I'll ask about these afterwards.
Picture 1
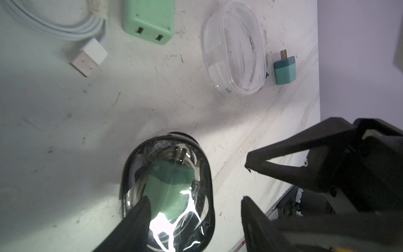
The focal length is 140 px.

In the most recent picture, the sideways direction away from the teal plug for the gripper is left.
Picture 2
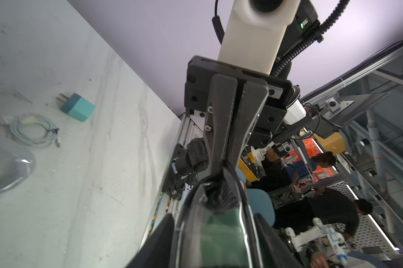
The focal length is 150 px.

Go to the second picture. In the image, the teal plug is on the left.
